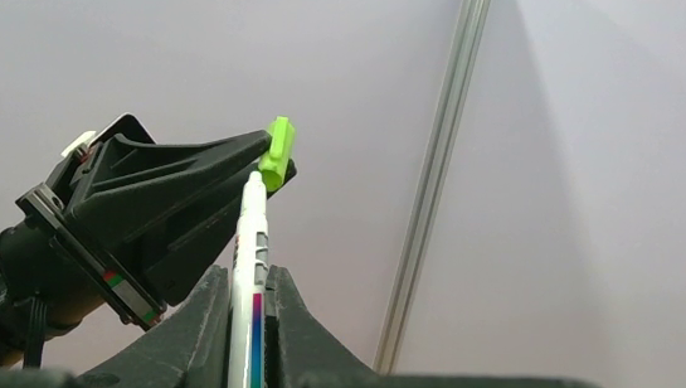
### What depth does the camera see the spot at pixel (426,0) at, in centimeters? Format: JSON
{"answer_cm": 87.5}

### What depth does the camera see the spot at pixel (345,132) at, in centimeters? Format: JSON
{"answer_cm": 84.7}

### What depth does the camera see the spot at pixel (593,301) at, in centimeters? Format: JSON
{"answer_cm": 76.0}

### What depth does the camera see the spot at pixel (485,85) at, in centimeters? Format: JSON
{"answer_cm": 91.8}

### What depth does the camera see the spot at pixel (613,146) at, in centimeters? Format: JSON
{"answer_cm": 75.9}

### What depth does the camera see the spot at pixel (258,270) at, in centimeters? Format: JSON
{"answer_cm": 13.5}

